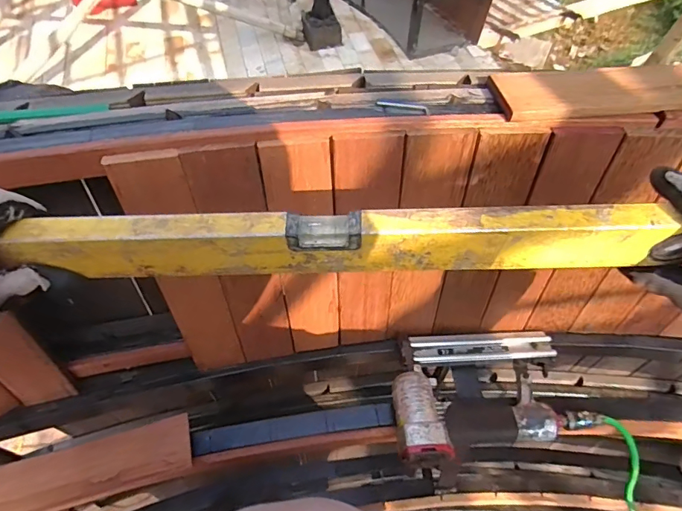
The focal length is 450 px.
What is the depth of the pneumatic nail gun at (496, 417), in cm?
57.2
